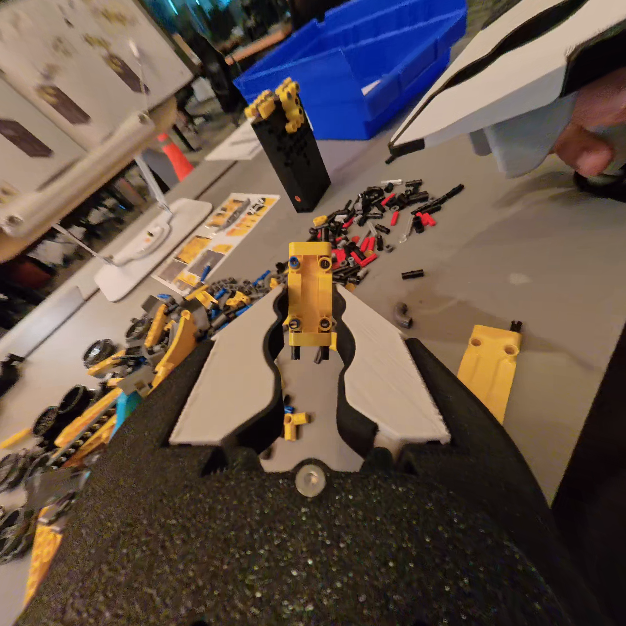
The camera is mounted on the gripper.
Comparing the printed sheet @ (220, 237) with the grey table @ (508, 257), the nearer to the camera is the grey table.
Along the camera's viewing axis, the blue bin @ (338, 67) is 29.7 centimetres out.
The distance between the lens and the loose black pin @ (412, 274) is 20.2 centimetres.
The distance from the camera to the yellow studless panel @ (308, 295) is 14.3 centimetres.
